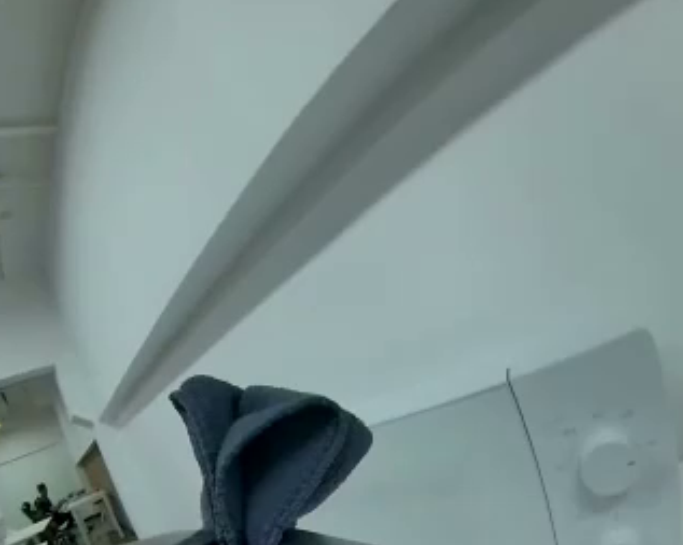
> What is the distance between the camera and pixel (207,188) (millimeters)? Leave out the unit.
776
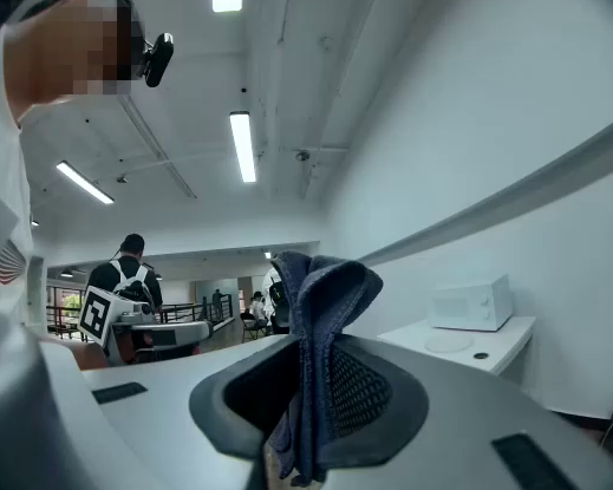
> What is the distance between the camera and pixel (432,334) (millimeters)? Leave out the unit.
877
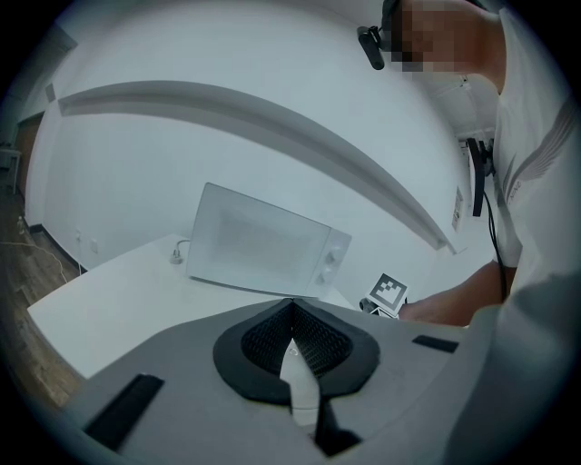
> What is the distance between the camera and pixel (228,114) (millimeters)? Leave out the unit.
595
